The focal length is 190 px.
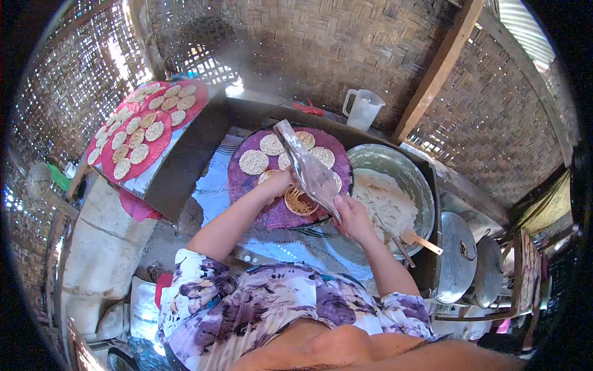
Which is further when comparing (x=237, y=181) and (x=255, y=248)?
(x=255, y=248)

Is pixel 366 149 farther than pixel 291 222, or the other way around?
pixel 366 149

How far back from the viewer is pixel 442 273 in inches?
21.06

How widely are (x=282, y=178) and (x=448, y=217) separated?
2.586ft

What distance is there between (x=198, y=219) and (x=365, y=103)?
0.788m

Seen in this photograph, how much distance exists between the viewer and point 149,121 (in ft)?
1.675

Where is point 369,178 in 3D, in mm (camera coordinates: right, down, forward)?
(297, -33, 734)

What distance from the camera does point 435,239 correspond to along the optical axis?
49.5 cm

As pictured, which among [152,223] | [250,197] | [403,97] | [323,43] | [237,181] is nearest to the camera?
[250,197]

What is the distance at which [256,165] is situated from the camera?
0.509 m

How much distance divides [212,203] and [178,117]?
1.133 ft

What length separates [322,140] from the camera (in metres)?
0.597

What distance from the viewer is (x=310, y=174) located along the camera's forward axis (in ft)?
1.156

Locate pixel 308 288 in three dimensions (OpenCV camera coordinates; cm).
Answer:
(2.1, 17.3, 28.8)

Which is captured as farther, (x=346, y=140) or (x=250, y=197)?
(x=346, y=140)

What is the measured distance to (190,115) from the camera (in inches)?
21.84

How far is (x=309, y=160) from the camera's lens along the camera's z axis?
35.5 centimetres

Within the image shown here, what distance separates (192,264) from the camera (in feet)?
0.880

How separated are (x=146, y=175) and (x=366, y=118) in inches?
32.43

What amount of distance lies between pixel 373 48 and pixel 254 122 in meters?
0.613

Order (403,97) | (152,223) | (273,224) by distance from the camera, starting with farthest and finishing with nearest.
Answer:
(152,223), (403,97), (273,224)

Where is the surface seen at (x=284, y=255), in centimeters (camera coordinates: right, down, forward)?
(-4.2, 23.3, 61.0)

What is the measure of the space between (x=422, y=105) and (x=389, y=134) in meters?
0.261
